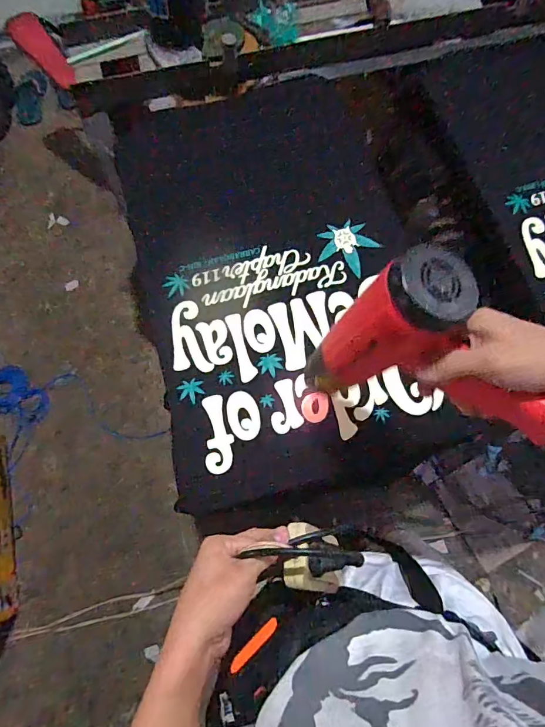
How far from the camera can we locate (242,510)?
1.785ft

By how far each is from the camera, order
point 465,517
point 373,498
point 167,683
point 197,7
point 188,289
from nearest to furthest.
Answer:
point 167,683, point 373,498, point 188,289, point 197,7, point 465,517

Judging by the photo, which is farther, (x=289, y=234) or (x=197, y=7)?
(x=197, y=7)

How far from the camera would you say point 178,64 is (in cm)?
75.6

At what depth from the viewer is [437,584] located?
1.743 feet

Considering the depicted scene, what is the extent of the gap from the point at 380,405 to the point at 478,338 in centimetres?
24.2

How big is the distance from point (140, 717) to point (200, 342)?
40.8cm

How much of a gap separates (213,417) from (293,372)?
0.409 ft

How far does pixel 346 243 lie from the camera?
2.134ft

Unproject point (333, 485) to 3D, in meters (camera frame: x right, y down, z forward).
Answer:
(0.080, 0.159, 0.557)

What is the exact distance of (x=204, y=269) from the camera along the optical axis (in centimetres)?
64.1

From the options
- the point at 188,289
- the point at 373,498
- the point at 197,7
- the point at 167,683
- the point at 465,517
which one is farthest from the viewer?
the point at 465,517

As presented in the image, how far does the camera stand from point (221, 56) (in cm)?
75.4

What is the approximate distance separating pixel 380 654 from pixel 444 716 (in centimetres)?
8.2

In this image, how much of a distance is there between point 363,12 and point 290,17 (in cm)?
13.6

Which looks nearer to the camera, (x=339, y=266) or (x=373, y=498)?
(x=373, y=498)

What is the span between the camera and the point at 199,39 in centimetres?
75.5

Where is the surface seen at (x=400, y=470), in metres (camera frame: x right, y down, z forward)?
(0.169, 0.141, 0.567)

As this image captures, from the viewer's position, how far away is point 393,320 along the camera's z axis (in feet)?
1.077

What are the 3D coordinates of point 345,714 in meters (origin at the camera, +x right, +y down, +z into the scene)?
(0.052, 0.248, 0.303)

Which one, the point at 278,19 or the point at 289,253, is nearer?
the point at 289,253

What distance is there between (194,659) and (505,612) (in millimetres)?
1207

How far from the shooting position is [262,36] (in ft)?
2.584
